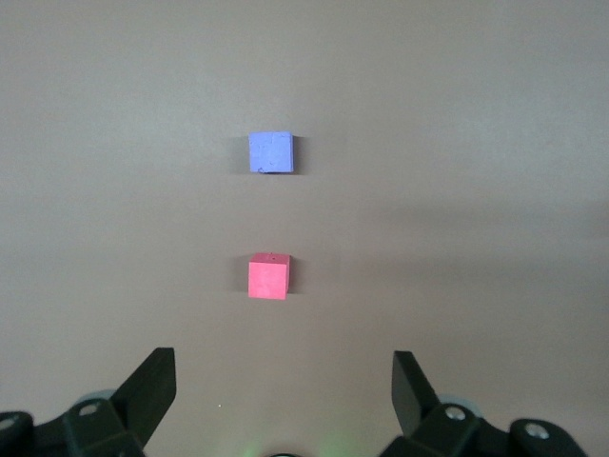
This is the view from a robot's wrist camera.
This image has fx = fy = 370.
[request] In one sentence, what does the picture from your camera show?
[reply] It shows two small colored cubes on a bare grey surface, with the black fingers of my open gripper at the bottom edge.
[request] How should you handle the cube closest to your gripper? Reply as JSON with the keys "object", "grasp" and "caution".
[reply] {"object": "pink cube", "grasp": "close the fingers on two opposite flat sides", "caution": "center it between the fingers first and grip gently so it does not tip or slip"}
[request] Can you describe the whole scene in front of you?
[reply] I see a plain grey surface with a blue cube and a pink cube resting on it, the blue one farther up the view than the pink one. Both cast soft shadows to their sides. The two black fingers of my gripper reach in from the bottom corners, and nothing is held between them.
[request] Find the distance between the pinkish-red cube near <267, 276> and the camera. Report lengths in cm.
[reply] around 58.5 centimetres
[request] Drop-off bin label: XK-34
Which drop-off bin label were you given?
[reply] The drop-off bin label is XK-34.
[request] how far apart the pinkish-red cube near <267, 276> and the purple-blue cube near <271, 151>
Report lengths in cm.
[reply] around 19.3 centimetres
